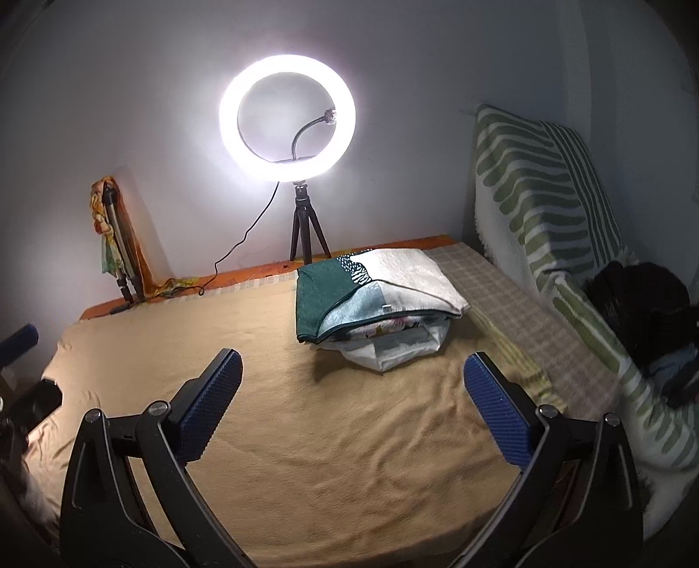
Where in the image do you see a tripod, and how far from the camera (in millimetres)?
x=302, y=216, 583 millimeters
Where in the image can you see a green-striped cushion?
x=542, y=192
